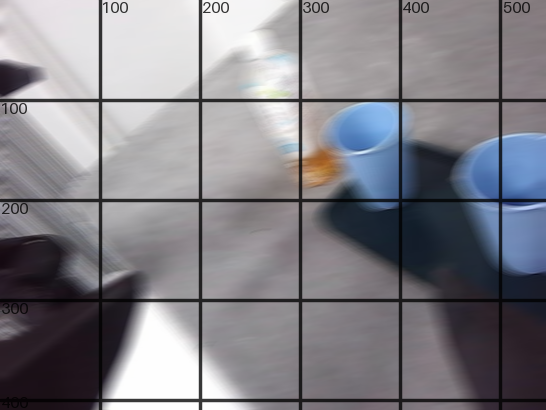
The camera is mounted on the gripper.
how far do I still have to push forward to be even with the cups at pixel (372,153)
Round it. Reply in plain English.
12 inches forward.
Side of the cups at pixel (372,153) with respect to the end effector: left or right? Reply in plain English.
Right!
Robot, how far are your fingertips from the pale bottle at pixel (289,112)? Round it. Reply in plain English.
I'd put it at 15 inches.
